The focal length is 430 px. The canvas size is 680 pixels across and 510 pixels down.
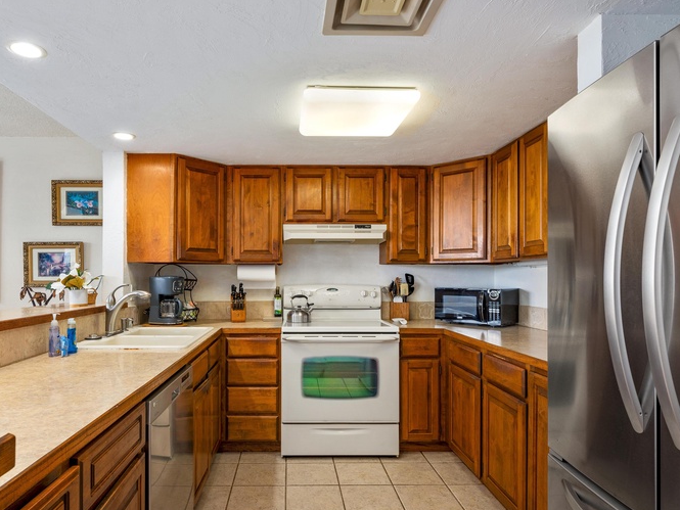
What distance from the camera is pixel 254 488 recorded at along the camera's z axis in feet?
8.01

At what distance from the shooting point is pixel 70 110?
7.19ft

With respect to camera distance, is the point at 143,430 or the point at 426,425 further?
the point at 426,425

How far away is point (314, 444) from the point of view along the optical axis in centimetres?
288

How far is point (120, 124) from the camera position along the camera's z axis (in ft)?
7.93

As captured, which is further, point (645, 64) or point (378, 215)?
point (378, 215)

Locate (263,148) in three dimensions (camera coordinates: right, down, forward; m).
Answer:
(-0.51, -0.70, 2.88)

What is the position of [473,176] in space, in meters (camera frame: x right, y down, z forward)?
(0.95, -0.56, 3.13)

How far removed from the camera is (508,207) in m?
2.77

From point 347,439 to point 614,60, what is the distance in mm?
2519

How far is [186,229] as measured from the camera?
3023mm

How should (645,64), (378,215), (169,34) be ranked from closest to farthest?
1. (645,64)
2. (169,34)
3. (378,215)

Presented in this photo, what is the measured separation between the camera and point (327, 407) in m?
2.91

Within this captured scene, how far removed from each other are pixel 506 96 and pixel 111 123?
6.83 ft

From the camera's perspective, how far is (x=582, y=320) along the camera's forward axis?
123cm

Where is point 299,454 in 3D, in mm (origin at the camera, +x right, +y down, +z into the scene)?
(-281, 1358, 2871)

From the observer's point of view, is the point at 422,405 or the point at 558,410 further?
the point at 422,405

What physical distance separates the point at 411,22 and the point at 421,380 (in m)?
2.27

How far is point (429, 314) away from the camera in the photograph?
3663 mm

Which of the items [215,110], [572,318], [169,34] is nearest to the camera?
[572,318]

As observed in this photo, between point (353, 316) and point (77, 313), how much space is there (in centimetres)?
197

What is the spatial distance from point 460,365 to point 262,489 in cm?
142

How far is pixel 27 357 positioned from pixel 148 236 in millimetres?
1290
